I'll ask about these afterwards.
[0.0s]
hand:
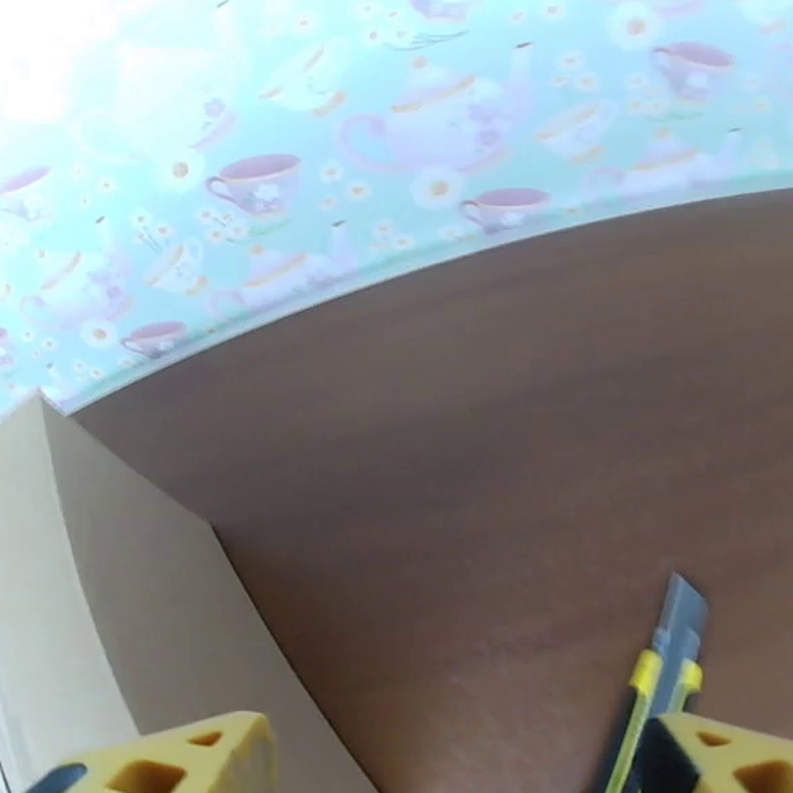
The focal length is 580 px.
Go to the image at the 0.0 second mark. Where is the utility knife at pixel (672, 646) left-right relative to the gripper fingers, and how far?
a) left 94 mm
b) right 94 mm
b

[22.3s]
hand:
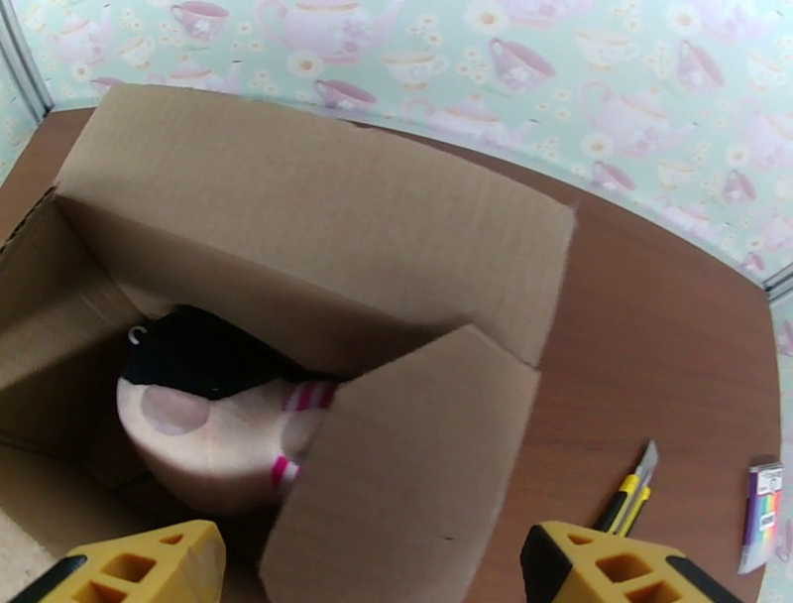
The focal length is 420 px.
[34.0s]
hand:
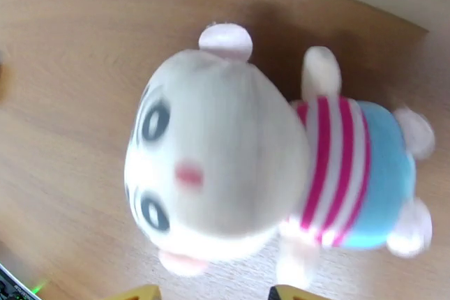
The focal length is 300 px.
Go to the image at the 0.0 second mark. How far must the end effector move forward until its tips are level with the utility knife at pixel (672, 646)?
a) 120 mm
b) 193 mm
a

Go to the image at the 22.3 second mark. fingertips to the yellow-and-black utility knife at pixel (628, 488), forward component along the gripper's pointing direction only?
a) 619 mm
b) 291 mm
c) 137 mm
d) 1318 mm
c

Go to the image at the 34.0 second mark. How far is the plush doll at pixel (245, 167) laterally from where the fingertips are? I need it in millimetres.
right 7 mm

